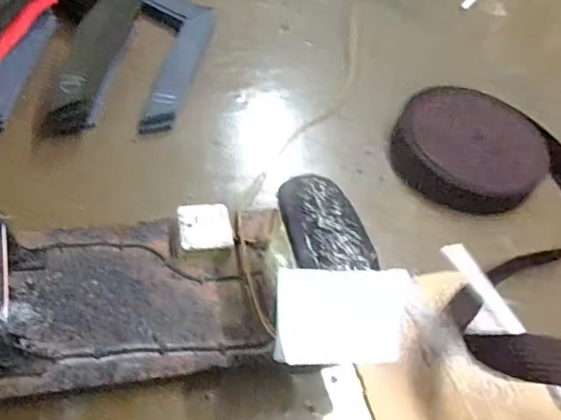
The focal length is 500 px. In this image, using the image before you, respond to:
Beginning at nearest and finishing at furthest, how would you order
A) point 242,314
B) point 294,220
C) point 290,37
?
point 294,220 → point 242,314 → point 290,37

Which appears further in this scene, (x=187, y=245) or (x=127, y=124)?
(x=127, y=124)

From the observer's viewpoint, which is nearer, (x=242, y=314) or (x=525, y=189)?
(x=242, y=314)

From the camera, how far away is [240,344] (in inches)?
16.04

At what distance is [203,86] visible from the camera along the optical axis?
58.8 cm

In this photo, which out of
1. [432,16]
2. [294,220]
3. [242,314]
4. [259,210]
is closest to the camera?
[294,220]

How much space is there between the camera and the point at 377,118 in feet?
2.005

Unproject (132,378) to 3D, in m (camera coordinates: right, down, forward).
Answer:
(-0.116, 0.131, 0.371)

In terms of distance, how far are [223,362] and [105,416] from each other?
103mm

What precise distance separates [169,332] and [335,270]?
0.148 m

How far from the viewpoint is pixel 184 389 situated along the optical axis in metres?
0.398

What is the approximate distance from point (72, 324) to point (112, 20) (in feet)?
1.222

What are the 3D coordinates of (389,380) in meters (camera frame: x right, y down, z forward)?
(0.090, 0.147, 0.442)

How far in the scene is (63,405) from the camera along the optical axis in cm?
36.8

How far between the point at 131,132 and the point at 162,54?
0.114 metres

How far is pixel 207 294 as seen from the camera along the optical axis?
1.393 ft

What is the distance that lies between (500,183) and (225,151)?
0.300m

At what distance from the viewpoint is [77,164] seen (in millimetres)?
500

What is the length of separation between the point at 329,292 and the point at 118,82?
1.198 feet

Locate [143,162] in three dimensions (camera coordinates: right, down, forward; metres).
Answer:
(-0.151, -0.052, 0.530)

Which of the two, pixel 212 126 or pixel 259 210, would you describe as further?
pixel 212 126

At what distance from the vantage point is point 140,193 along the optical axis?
0.503 meters

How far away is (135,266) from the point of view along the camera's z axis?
0.422m
